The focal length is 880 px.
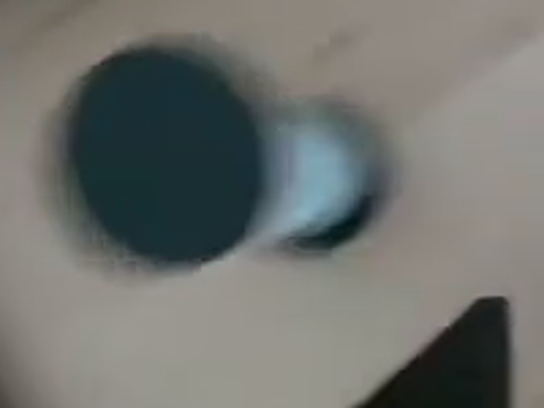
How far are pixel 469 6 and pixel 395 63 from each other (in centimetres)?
2.8

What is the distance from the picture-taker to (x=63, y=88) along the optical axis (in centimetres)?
30.2

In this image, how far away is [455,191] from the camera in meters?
0.26

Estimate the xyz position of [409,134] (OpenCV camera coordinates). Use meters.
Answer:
(0.041, -0.021, 0.264)

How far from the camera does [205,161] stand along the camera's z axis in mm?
181

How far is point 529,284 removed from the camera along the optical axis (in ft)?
0.82

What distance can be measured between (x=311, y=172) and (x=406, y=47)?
0.219 ft

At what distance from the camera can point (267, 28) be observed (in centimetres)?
28.0

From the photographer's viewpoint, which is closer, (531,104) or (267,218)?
(267,218)

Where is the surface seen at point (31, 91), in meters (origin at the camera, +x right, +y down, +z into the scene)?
(-0.072, -0.036, 0.306)

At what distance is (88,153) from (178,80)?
0.02m

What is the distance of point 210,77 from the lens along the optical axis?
0.18 m

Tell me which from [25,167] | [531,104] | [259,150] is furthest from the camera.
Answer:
[25,167]

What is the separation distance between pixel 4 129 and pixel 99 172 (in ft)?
0.43

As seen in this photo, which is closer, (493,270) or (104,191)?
(104,191)

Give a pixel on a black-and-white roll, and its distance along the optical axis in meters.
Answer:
[208,164], 0.181 meters

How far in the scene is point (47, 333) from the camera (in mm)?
302

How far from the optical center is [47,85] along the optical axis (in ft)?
1.00
